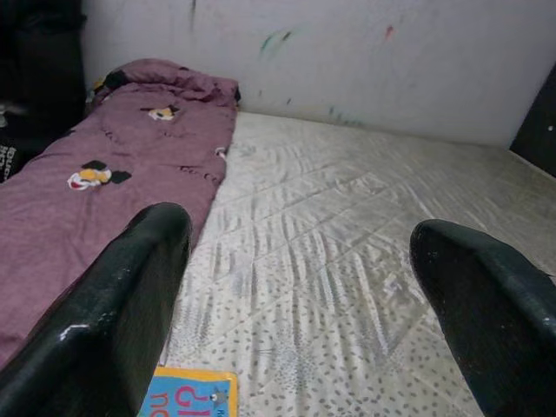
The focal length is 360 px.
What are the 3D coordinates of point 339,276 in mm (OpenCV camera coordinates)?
(110, 125, 653)

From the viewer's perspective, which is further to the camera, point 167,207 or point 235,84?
point 235,84

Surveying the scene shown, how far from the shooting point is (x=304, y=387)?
45.9cm

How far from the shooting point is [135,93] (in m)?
1.215

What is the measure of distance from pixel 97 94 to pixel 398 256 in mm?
1140

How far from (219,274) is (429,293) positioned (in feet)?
1.768

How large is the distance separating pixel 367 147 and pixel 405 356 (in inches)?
34.77

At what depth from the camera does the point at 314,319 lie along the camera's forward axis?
55.9cm

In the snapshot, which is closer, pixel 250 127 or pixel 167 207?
pixel 167 207

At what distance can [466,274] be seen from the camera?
3.01 inches

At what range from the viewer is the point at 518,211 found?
1.035 m

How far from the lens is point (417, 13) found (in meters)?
1.276

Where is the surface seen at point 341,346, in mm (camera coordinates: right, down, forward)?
(92, 203, 523)

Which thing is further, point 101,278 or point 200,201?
point 200,201

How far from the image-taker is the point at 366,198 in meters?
0.935

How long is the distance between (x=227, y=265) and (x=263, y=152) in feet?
1.739

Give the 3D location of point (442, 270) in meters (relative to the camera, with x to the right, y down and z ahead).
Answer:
(0.040, 0.015, 0.087)

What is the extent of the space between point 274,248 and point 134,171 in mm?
382

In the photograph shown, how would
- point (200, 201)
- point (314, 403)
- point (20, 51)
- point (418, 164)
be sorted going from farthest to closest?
point (418, 164), point (20, 51), point (200, 201), point (314, 403)

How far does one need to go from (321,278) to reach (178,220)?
57.3cm

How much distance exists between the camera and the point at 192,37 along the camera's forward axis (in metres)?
1.266

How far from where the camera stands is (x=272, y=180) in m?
0.935

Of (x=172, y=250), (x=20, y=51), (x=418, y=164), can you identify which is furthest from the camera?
(x=418, y=164)
